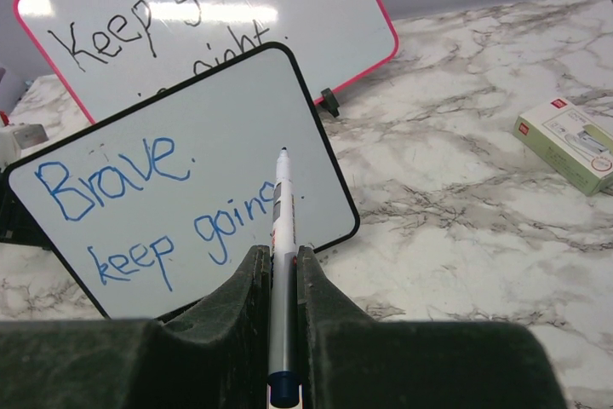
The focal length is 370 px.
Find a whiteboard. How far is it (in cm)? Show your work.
Pixel: (145, 193)
Opposite edges: (54, 248), (324, 133)
Size in the image = sqrt((324 - 54)^2 + (248 - 133)^2) = 293 px
Actual size: about 29.2 cm
Distance = focal length * actual size / size in the image = 370 * 29.2 / 293 = 36.9 cm
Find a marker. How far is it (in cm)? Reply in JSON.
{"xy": [283, 379], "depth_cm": 9.3}
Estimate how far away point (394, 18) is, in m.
0.624
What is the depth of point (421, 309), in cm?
36.6
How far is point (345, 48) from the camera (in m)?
0.503
